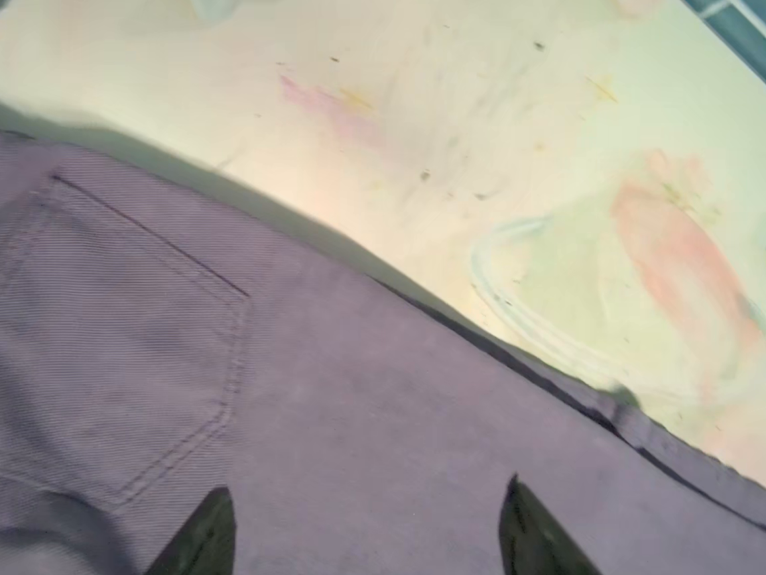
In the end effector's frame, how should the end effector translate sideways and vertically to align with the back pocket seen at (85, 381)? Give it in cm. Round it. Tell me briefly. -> Shift 15 centimetres to the left and 9 centimetres down.
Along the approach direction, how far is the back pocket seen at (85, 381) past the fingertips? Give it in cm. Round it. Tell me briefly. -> 11 centimetres or so.
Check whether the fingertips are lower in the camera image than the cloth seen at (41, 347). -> Yes.
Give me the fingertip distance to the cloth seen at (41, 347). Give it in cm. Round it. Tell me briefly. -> 22 centimetres from the fingertips.
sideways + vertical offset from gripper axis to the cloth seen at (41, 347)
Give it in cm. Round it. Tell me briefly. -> Go 17 centimetres to the left and 7 centimetres down.
